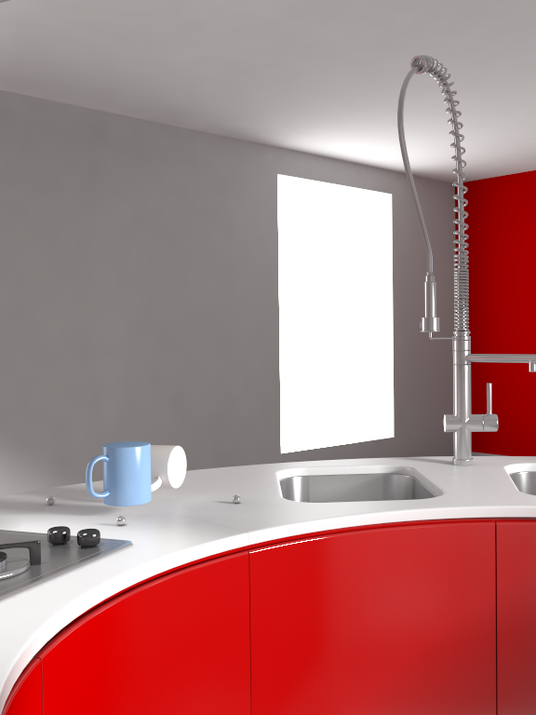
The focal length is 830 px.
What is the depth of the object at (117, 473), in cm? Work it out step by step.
Opposite edges: (85, 473), (150, 473)
Real span: about 11.1 cm
Apparent span = 150 - 85 = 65 px
Depth = focal length * real span / apparent span = 830 * 11.1 / 65 = 141.7 cm
